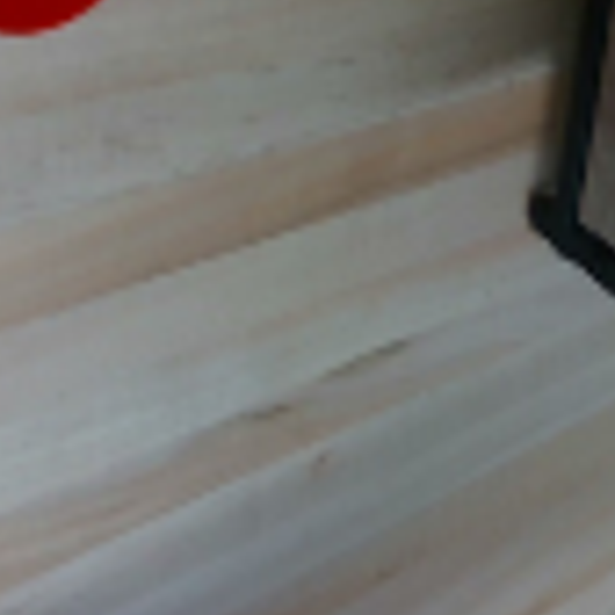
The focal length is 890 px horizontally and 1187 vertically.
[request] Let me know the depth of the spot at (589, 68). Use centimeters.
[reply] 52.0
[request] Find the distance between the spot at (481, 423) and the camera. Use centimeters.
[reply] 59.4
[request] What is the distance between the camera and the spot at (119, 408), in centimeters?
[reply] 43.1
